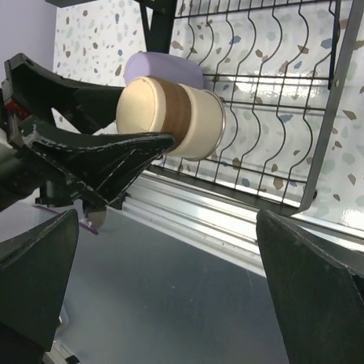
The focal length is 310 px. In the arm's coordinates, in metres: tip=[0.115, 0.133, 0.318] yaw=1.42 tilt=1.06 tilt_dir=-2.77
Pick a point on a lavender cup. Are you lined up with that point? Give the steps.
Lavender cup: pixel (161, 66)
Going straight down, the gripper lands at: (334, 190)
Gap right in the image ≈ -0.185 m
Gap up in the image ≈ 0.164 m
Image right, in the arm's axes = (cos(yaw), sin(yaw)) = (cos(1.42), sin(1.42)) = (0.150, 0.989)
Image up, in the arm's axes = (-sin(yaw), cos(yaw)) = (-0.989, 0.150)
Move = gap right × image right + gap up × image up = -0.185 × (0.150, 0.989) + 0.164 × (-0.989, 0.150) = (-0.190, -0.158) m
Goal = tip + move = (0.115, 0.133) + (-0.190, -0.158) = (-0.075, -0.025) m
Distance to move = √((-0.190)² + (-0.158)²) = 0.247 m
Lined up (within 0.02 m)? 0.247 ≥ 0.02, so no
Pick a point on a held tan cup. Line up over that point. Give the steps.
Held tan cup: pixel (175, 117)
Going straight down, the gripper lands at: (334, 190)
Gap right in the image ≈ -0.073 m
Gap up in the image ≈ 0.069 m
Image right, in the arm's axes = (cos(yaw), sin(yaw)) = (cos(1.42), sin(1.42)) = (0.150, 0.989)
Image up, in the arm's axes = (-sin(yaw), cos(yaw)) = (-0.989, 0.150)
Move = gap right × image right + gap up × image up = -0.073 × (0.150, 0.989) + 0.069 × (-0.989, 0.150) = (-0.079, -0.062) m
Goal = tip + move = (0.115, 0.133) + (-0.079, -0.062) = (0.036, 0.071) m
Distance to move = √((-0.079)² + (-0.062)²) = 0.100 m
Lined up before moving (within 0.02 m)? 0.100 ≥ 0.02, so no
